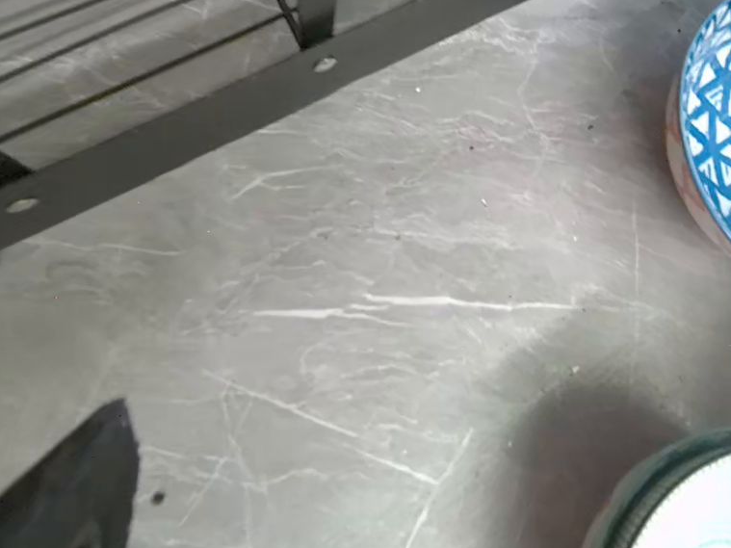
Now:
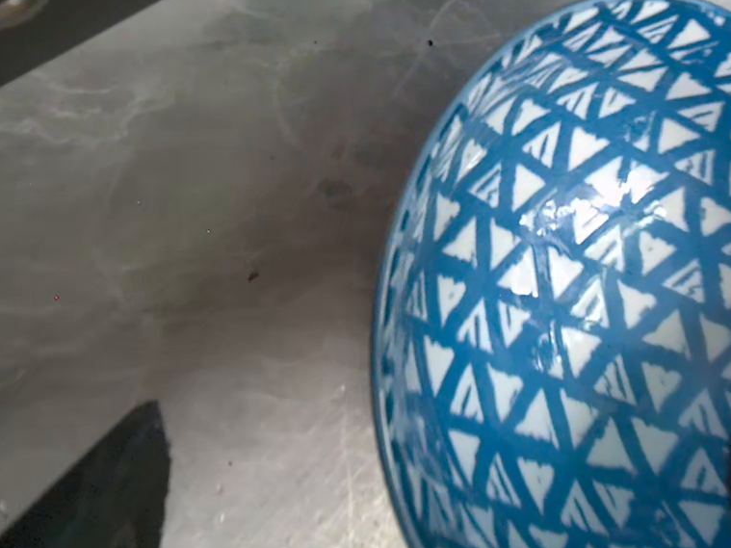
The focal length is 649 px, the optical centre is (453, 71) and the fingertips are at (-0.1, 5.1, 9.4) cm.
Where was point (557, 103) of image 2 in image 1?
out of view
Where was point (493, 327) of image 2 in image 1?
[718, 173]
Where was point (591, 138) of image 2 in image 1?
out of view
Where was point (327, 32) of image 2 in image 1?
[626, 18]
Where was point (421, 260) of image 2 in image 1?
[681, 118]
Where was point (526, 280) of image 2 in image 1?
out of view
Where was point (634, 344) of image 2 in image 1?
out of view
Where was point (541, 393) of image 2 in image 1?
out of view
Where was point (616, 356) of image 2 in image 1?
out of view
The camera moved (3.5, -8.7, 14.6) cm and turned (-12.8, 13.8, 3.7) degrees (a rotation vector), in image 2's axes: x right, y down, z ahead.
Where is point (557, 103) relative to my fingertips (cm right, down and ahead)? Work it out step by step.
Match in image 1: out of view, so can't triangulate
Depth by eye ≈ 15.6 cm
Right of the camera = (x - centre x) * depth / focal length = (557 - 453) * 15.6 / 649 = 2.5 cm
Down from the camera = (y - centre y) * depth / focal length = (103 - 71) * 15.6 / 649 = 0.8 cm
From the fingertips = (right, down, depth) - fingertips = (2.5, 0.8, 15.6) - (-0.1, 5.1, 9.4) = (2.6, -4.3, 6.2) cm
Between the fingers? no
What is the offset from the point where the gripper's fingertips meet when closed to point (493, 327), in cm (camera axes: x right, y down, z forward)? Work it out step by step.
Match in image 1: (718, 173)
Lens distortion: small
With the camera's turn undone = (718, 173) rotated by (12.8, -13.8, -3.7) degrees = (548, 13)
Disparity in y = 13 - 327 = -314 px
Pixels from centre = 13 - 71 = -58 px
Depth = (focal length * move down - pixels from centre * move ahead) / disparity = (649 * (-8.7) - (-58) * 14.6) / (-314) = (-5646.3 - (-846.8)) / (-314) = -4799.5 / (-314) = 15.3 cm
Right of the camera ≈ 0.9 cm
Down from the camera ≈ 5.7 cm
From the fingertips = (right, down, depth) - fingertips = (0.9, 5.7, 15.3) - (-0.1, 5.1, 9.4) = (1.0, 0.6, 5.9) cm
Between the fingers? no
